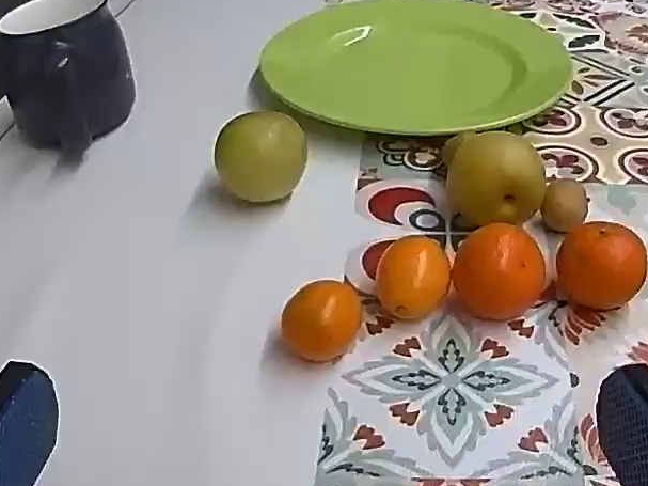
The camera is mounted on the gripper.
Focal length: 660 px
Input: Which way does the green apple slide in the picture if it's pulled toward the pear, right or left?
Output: right
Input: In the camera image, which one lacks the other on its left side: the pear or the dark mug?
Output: the dark mug
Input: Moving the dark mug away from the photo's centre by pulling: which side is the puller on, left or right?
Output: left
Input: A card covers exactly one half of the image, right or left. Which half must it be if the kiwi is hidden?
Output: right
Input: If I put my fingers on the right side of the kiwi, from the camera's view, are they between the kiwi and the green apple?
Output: no
